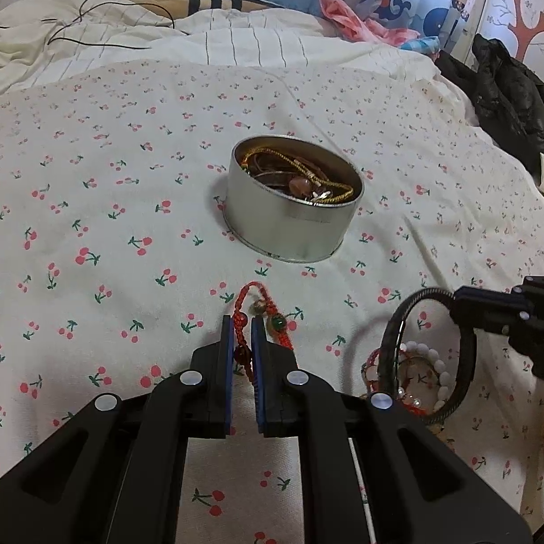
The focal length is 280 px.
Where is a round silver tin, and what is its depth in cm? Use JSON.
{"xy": [294, 205], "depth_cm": 15.1}
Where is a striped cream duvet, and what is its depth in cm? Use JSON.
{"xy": [195, 39], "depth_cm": 42.8}
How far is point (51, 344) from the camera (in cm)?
12.5
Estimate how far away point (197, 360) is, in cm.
9.1
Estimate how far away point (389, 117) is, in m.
0.36
